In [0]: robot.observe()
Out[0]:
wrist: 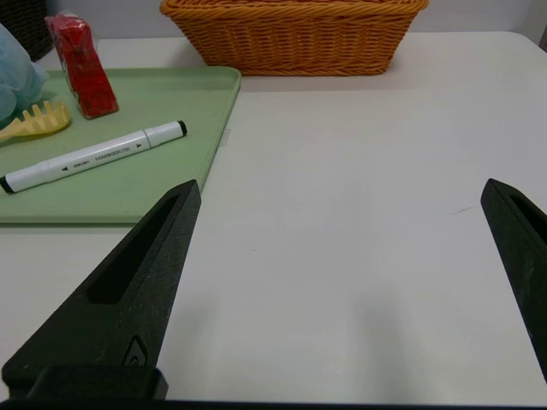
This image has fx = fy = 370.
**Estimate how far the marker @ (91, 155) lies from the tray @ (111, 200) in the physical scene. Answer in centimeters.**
5.7 cm

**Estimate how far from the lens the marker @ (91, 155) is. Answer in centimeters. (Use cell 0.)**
33.1 cm

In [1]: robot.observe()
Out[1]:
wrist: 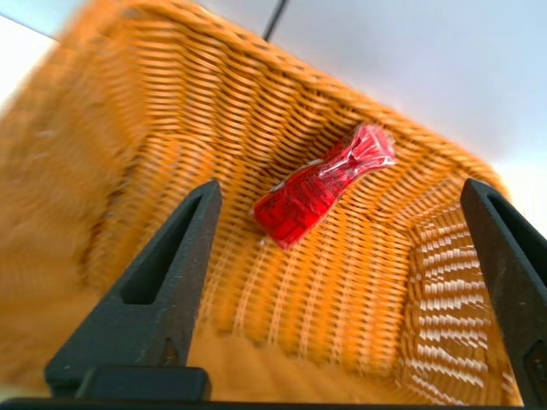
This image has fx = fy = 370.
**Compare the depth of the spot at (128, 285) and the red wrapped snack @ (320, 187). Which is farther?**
the red wrapped snack @ (320, 187)

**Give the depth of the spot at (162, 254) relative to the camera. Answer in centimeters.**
9.3 cm

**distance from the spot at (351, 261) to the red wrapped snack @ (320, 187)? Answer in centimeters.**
9.8 cm

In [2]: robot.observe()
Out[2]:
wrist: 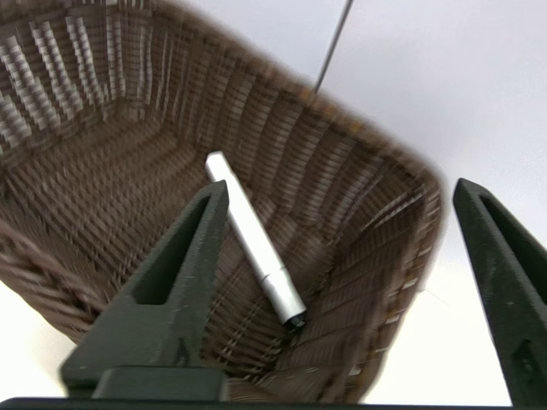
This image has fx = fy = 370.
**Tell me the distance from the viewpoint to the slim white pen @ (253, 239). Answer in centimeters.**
26.6 cm

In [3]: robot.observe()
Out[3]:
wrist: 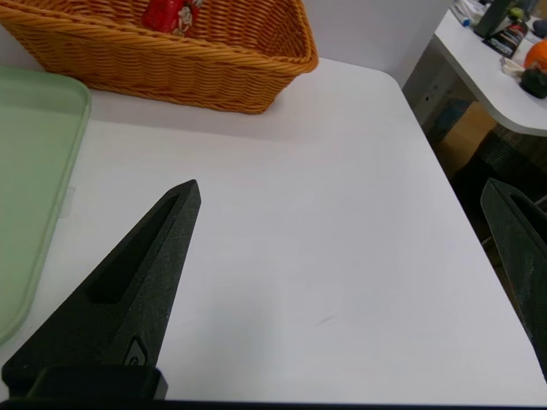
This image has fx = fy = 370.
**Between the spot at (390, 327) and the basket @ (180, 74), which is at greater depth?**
the basket @ (180, 74)

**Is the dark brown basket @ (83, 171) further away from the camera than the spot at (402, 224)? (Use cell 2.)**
yes

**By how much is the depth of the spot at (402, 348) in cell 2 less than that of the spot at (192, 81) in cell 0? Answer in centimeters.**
19.0 cm

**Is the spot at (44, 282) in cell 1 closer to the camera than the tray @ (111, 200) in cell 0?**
yes

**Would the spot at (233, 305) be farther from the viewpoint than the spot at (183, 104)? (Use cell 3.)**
no

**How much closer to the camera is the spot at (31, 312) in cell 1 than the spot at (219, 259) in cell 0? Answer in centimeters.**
7.9 cm

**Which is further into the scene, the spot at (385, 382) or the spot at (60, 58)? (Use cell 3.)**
the spot at (60, 58)

